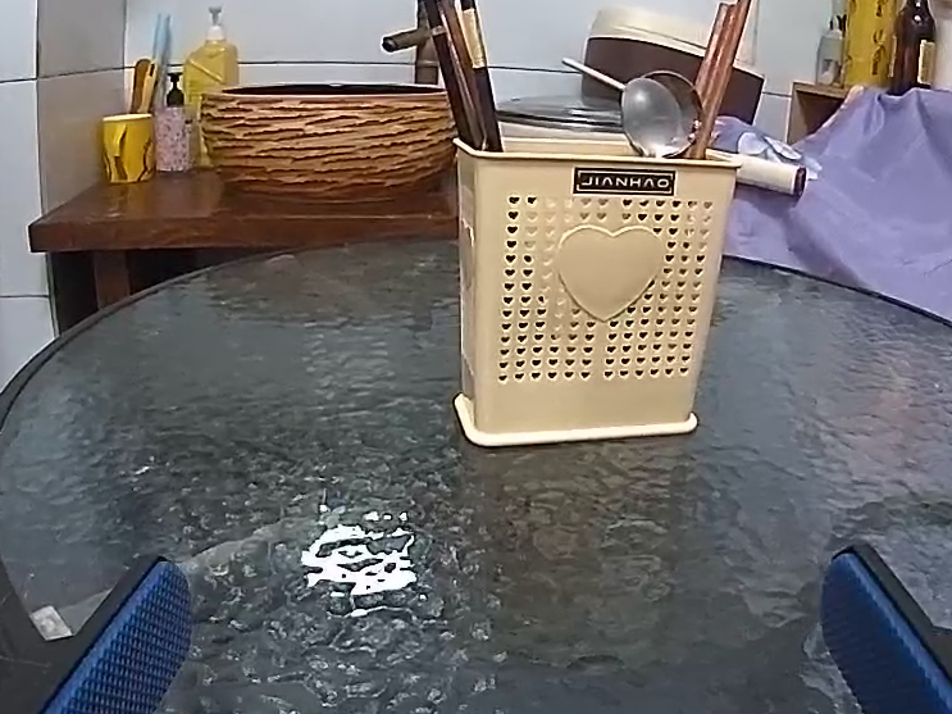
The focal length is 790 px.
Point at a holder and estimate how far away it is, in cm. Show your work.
Pixel: (592, 294)
Opposite edges: (462, 291), (714, 293)
Apparent span = sqrt((714 - 462)^2 + (293 - 291)^2) = 252 px
Physical span ≈ 13.8 cm
Depth = focal length * physical span / apparent span = 790 * 13.8 / 252 = 43.3 cm
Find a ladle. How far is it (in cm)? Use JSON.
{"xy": [659, 107], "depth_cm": 42.1}
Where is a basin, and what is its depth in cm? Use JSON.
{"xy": [326, 135], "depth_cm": 94.2}
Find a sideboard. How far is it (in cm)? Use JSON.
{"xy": [204, 218], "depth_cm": 92.0}
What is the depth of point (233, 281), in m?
0.686
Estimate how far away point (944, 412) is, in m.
0.492
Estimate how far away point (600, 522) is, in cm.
36.3
